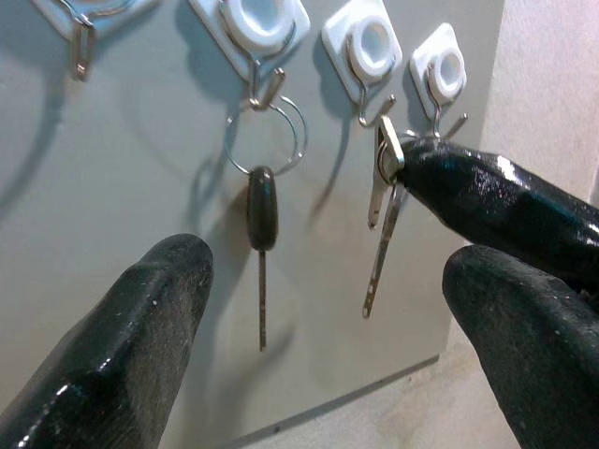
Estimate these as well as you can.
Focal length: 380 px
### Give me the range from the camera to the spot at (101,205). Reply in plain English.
It's 0.139 m away.

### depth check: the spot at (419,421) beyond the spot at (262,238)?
yep

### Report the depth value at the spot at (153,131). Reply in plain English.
I'd say 0.143 m.

